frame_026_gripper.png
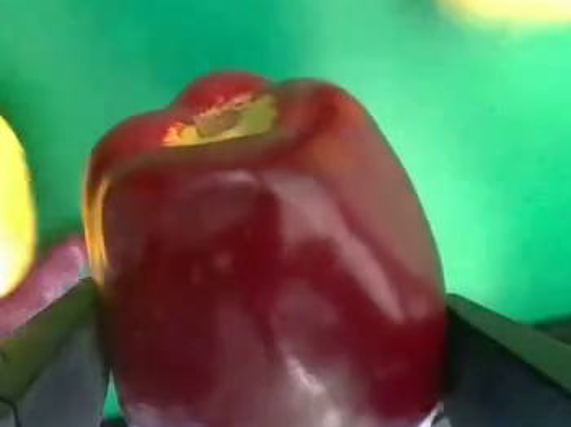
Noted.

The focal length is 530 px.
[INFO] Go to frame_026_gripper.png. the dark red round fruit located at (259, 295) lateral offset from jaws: 0.7 cm left
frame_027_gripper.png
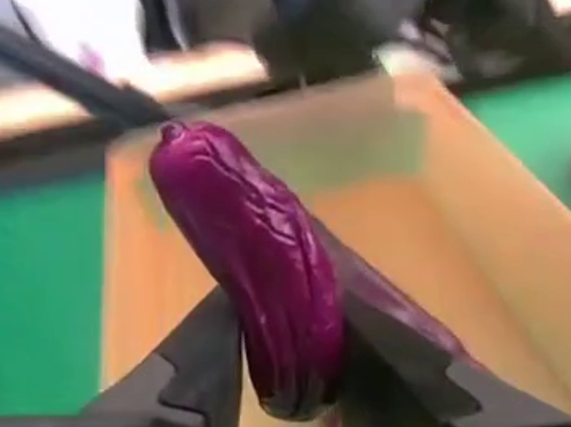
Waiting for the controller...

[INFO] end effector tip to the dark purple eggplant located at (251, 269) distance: 2.6 cm
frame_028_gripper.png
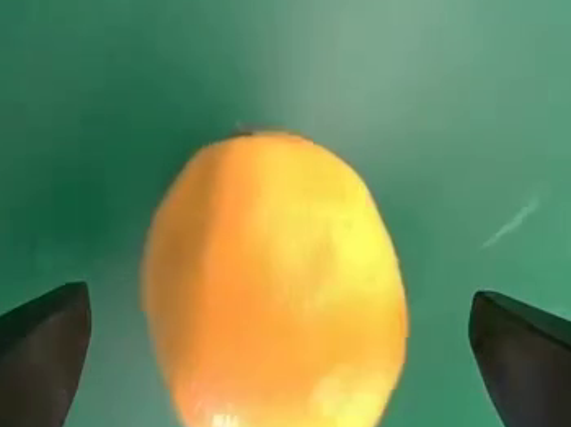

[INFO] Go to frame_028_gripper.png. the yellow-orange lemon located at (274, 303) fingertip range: 2.0 cm
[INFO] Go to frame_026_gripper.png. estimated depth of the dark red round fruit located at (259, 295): 7.5 cm
